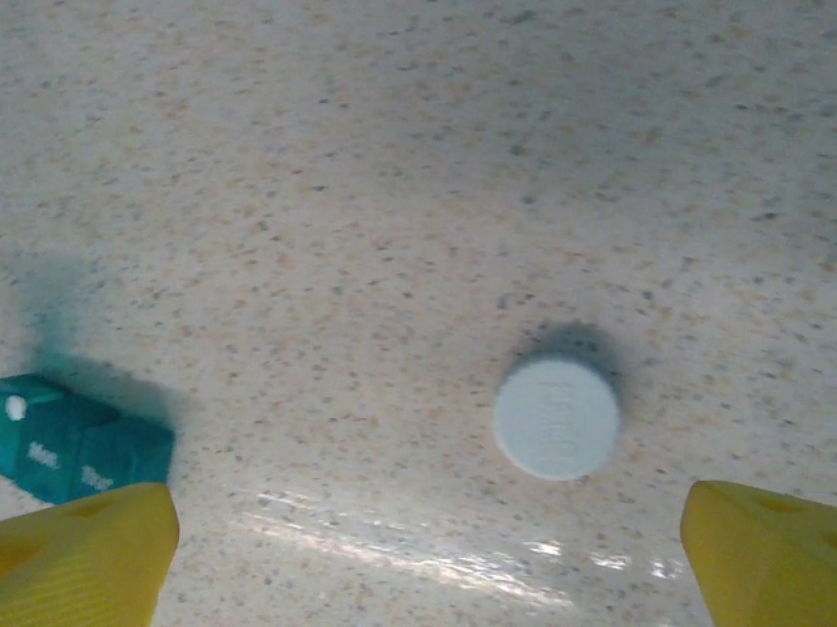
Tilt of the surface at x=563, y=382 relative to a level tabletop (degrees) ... 4
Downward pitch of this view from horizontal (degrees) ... 75
